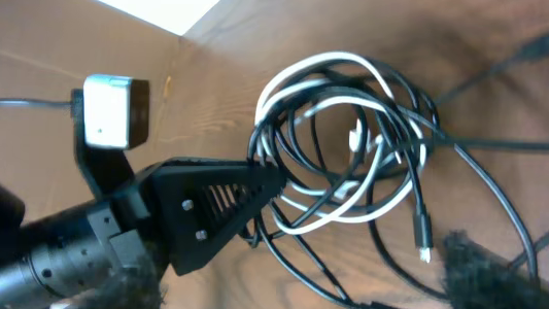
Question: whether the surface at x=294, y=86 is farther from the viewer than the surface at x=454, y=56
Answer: no

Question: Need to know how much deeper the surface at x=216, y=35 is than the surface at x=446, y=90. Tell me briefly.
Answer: by 50 centimeters

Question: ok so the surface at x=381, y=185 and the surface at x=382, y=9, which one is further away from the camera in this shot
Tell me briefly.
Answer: Farther: the surface at x=382, y=9

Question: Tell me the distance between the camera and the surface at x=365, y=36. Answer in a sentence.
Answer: Its depth is about 36 centimeters.

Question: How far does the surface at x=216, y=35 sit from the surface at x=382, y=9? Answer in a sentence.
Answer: They're about 50 centimeters apart.

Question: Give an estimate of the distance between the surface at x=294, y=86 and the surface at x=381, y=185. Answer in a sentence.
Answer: My estimate is 14 centimeters.

